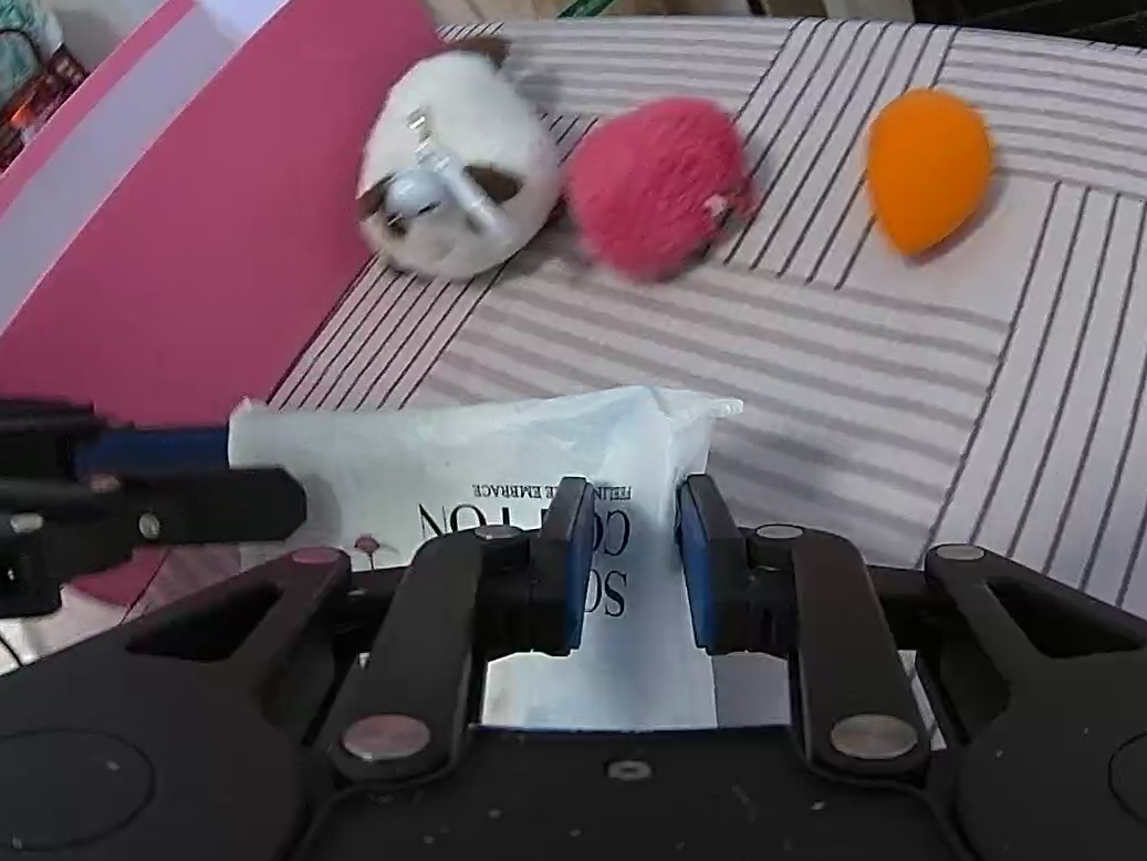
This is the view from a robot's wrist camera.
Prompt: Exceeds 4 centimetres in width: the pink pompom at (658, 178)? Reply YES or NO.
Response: YES

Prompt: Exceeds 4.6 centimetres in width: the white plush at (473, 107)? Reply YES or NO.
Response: YES

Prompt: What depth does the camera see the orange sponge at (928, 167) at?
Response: 21.3 centimetres

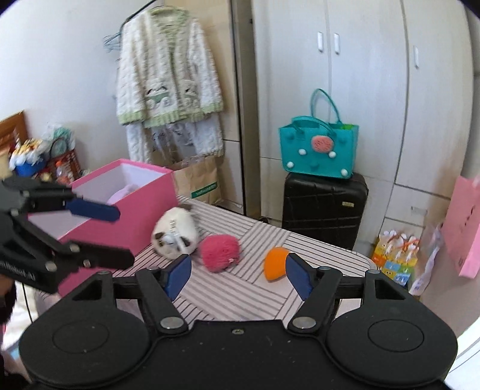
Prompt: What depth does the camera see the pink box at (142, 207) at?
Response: 33.7 centimetres

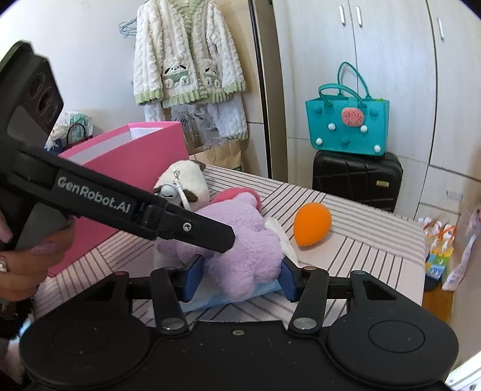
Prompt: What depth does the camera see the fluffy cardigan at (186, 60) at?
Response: 81.6 centimetres

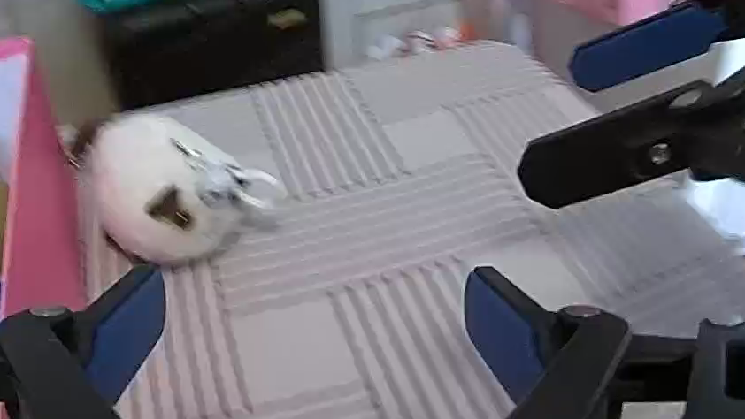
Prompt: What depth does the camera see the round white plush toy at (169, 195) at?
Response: 31.2 centimetres

